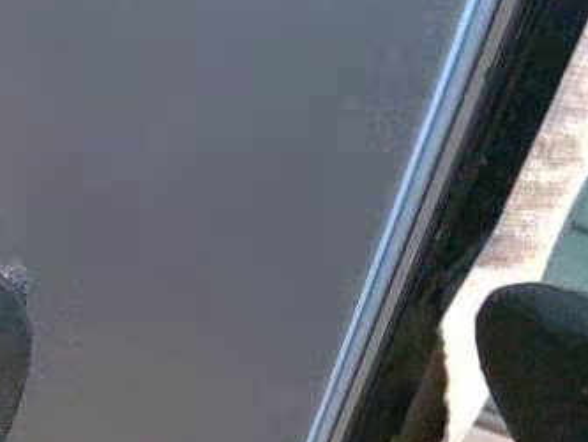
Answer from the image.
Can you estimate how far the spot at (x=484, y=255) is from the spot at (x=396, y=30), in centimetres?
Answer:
6.4
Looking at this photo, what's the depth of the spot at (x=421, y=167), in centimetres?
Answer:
18.5
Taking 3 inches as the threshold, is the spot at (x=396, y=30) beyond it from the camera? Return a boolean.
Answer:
true
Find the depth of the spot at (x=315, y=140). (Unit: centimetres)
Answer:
18.3
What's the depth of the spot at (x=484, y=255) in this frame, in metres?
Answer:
0.195
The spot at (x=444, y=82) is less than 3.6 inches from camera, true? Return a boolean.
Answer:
false
